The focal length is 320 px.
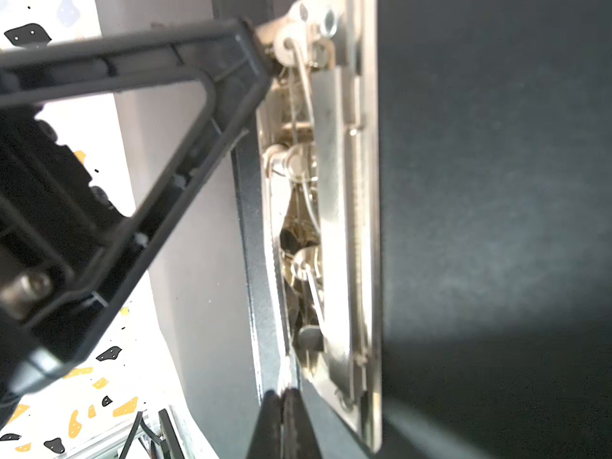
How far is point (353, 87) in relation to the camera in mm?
69

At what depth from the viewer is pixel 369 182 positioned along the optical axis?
7.4 centimetres

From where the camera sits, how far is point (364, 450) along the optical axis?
0.097 meters

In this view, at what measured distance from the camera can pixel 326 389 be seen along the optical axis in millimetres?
101

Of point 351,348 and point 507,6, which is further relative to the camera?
point 351,348

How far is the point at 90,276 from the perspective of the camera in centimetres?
7.0

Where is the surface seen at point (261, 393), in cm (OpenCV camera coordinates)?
(-2.0, 6.7, 14.1)

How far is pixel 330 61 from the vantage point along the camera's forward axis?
73 millimetres

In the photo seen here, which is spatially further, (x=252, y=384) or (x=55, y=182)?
(x=252, y=384)

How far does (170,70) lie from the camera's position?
0.064 metres

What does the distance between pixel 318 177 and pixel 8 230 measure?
68mm

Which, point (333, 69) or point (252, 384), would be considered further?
point (252, 384)

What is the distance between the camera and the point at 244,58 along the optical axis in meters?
0.067

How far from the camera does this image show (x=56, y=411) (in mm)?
572

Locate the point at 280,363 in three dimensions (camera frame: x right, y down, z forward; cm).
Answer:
(-1.0, 4.6, 12.0)

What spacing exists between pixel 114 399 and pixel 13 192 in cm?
74.1

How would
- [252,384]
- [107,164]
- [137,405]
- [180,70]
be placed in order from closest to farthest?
[180,70] → [252,384] → [107,164] → [137,405]

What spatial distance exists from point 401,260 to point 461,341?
0.019 m

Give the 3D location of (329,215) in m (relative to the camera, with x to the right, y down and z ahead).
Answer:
(0.006, -0.003, 0.081)

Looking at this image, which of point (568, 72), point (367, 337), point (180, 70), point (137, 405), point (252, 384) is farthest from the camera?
point (137, 405)

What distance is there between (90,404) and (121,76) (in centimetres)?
75.5

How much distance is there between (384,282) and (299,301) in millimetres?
34
